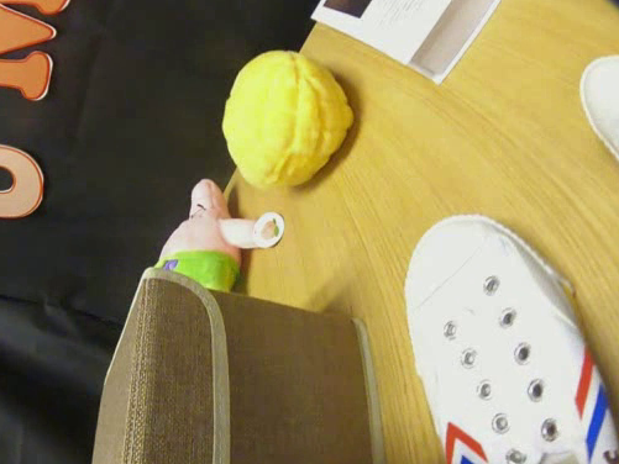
camera-nearest of the wooden table located at (462, 169) and the brown fabric storage box located at (295, 418): The brown fabric storage box.
the brown fabric storage box located at (295, 418) → the yellow knobbly ball located at (288, 119) length: 11.4 inches.
range to the yellow knobbly ball located at (288, 119): 14.6 inches.
depth of pixel (36, 206): 32.6 inches.
pixel (167, 304) depth from viewpoint: 8.6 inches.
distance from camera to pixel (51, 357): 34.8 inches.
more remote of pixel (321, 130) and pixel (265, 367): Pixel (321, 130).
the wooden table located at (462, 169) / pixel (265, 367) distance: 8.1 inches.
